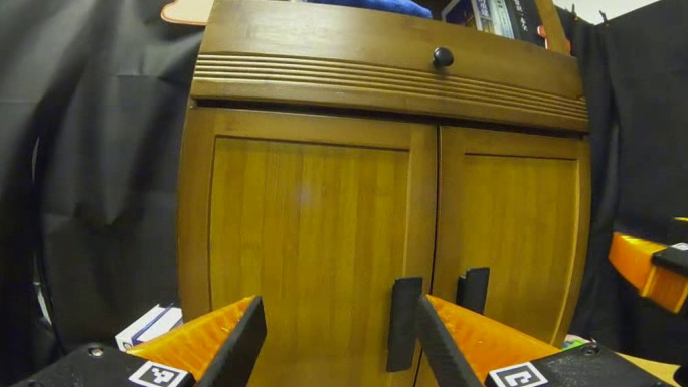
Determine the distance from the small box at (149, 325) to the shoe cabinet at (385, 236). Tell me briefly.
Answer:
Just about 35 cm.
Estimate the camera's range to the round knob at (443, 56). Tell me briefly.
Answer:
31 cm, roughly.
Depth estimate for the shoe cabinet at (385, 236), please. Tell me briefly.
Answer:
Close to 33 cm.
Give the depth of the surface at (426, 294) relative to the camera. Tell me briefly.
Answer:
The depth is 34 cm.
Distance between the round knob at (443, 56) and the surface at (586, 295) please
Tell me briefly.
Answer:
About 78 cm, straight-line.
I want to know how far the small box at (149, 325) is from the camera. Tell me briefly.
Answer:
Somewhere near 35 cm.
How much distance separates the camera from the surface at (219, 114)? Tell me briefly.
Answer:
Approximately 29 cm.
